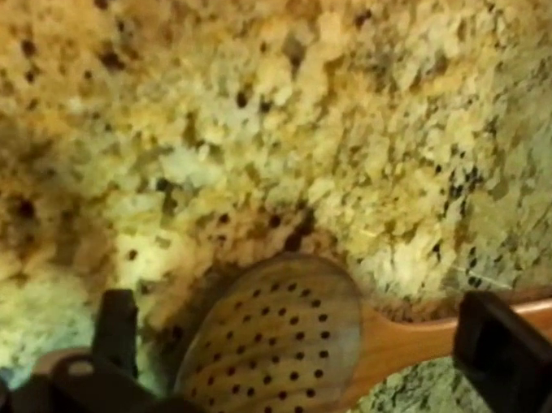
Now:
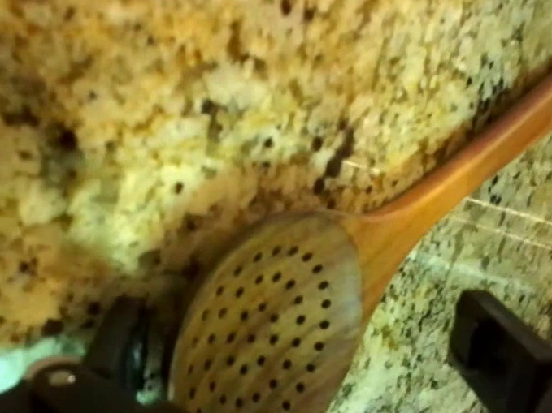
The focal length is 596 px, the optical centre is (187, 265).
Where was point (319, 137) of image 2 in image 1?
[276, 215]
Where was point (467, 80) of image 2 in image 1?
[436, 168]
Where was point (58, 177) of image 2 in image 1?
[16, 240]
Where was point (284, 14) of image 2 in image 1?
[240, 106]
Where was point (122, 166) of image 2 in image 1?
[77, 234]
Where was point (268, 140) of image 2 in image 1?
[224, 216]
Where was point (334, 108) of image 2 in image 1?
[292, 189]
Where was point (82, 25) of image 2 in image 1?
[44, 114]
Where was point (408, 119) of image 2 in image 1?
[372, 202]
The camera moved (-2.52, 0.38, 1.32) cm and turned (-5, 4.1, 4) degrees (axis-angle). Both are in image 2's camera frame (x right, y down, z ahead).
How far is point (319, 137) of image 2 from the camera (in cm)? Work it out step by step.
Same point in image 1: (276, 215)
Lens distortion: small
Without the rotation = (276, 215) rotated by (5, -4.1, -4) degrees = (228, 158)
Shift in x = 228 - 319 = -91 px
Pixels from centre = 228 - 187 = 41 px
Depth = (focal length * move right - pixels from centre * move ahead) / shift = (596 * (-2.52) - 41 * 1.32) / (-91) = (-1501.92 - 54.12) / (-91) = -1556.04 / (-91) = 17.1 cm
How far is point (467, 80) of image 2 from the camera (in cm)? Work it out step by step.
Same point in image 1: (436, 168)
Lens distortion: small
Without the rotation = (436, 168) rotated by (5, -4.1, -4) degrees = (382, 101)
Shift in x = 382 - 467 = -85 px
Pixels from centre = 382 - 187 = 195 px
Depth = (focal length * move right - pixels from centre * move ahead) / shift = (596 * (-2.52) - 195 * 1.32) / (-85) = (-1501.92 - 257.4) / (-85) = -1759.32 / (-85) = 20.7 cm
